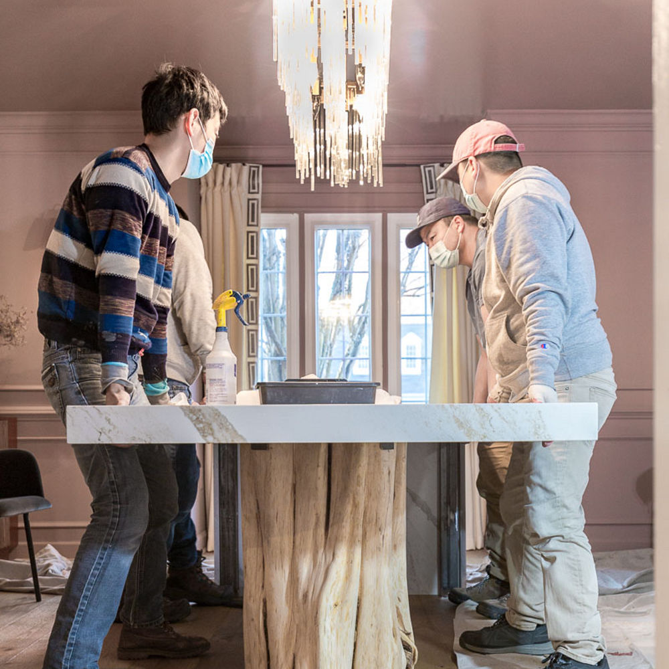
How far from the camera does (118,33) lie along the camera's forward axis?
10.7 feet

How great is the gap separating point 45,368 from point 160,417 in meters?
0.41

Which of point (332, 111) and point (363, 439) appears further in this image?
point (332, 111)

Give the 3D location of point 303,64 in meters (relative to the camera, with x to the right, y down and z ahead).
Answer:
(-0.10, -0.91, 2.50)

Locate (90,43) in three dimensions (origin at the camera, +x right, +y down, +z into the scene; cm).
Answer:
(-110, -132, 336)

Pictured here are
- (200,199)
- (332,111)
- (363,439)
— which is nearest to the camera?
(363,439)

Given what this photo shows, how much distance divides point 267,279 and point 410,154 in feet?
3.86

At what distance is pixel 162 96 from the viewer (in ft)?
5.61

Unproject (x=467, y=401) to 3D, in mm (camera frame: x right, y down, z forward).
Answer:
(789, 398, 4387)

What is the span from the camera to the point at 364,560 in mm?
1410

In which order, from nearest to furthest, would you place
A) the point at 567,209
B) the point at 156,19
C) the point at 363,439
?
the point at 363,439
the point at 567,209
the point at 156,19

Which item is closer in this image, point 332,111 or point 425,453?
point 425,453

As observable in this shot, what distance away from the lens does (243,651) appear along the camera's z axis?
151cm

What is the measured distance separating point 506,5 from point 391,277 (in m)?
1.91

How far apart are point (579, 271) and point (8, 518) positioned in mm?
3110

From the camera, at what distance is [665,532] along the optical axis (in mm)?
378

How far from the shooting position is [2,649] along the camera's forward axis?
2.20 meters

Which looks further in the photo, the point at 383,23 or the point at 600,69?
the point at 600,69

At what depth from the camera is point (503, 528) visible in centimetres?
198

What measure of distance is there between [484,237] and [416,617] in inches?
48.1

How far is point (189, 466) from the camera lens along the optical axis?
2223 mm

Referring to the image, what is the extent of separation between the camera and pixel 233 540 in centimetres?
211

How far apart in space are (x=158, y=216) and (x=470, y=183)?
3.05ft
